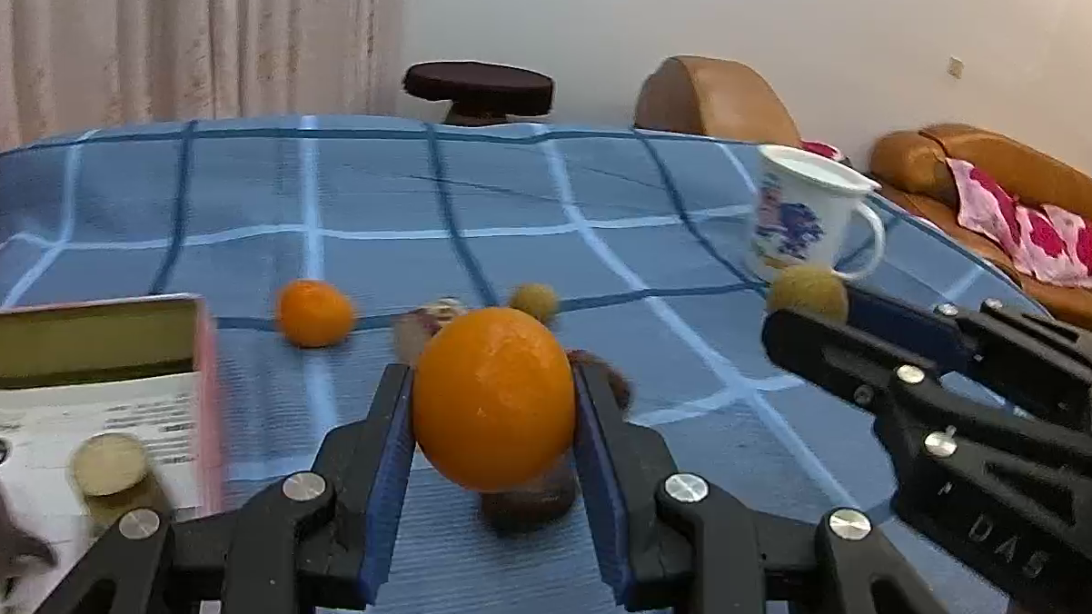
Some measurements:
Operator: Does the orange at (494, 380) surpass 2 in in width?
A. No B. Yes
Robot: A. No
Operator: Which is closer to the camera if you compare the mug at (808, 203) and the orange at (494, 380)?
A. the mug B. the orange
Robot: B. the orange
